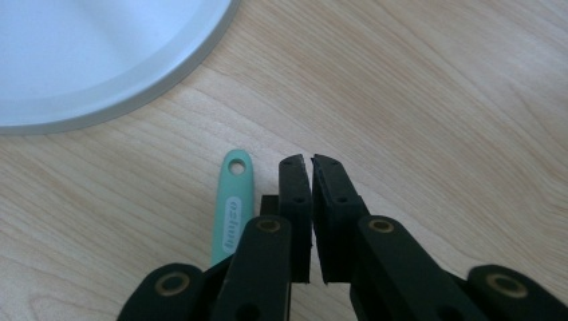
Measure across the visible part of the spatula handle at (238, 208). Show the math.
True size ≈ 1.7 cm
Edge pixels: (216, 206), (253, 210)
Apparent size = √((253 − 216)² + (210 − 206)²) = 37 px
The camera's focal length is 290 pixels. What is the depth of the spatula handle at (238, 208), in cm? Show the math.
Depth = focal length × true size / apparent size = 290 × 1.7 / 37 = 13.3 cm
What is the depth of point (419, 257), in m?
0.059
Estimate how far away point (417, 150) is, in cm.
15.5
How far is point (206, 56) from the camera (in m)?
0.151
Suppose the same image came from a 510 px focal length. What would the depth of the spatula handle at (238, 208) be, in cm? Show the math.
Depth = focal length × true size / apparent size = 510 × 1.7 / 37 = 23.4 cm
